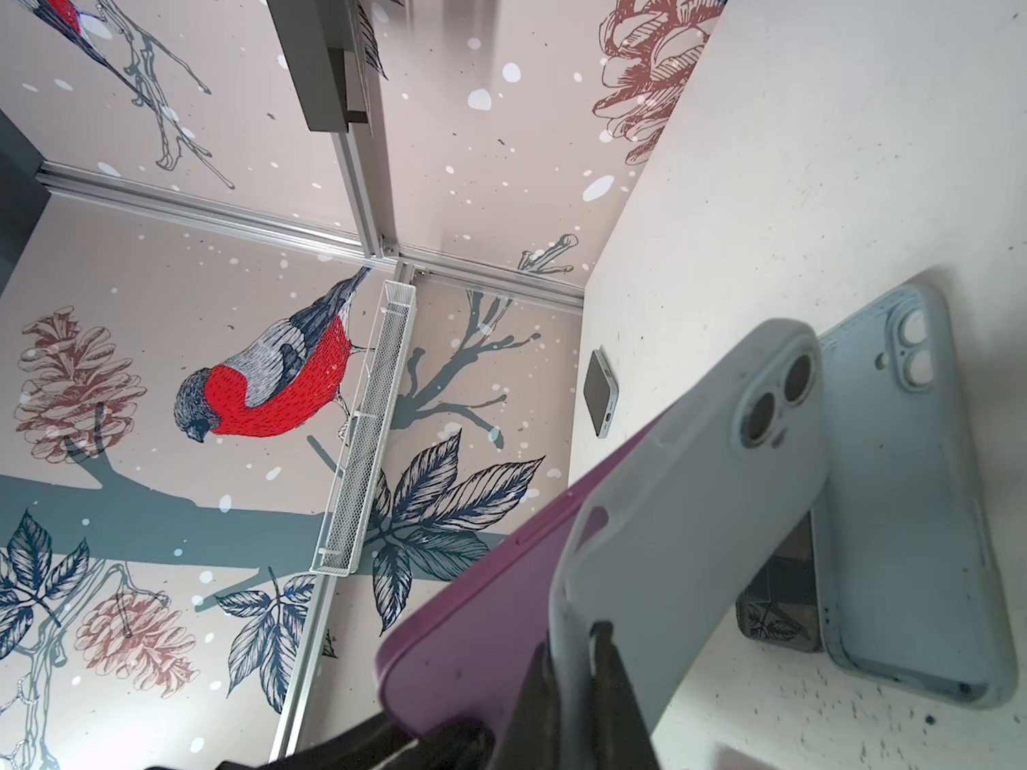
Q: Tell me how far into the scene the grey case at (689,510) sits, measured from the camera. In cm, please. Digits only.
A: 12.0
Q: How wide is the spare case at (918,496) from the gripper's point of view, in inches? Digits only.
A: 2.9
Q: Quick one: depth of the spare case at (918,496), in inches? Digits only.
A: 7.3
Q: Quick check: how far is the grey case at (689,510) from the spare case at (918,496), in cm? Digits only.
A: 12.6
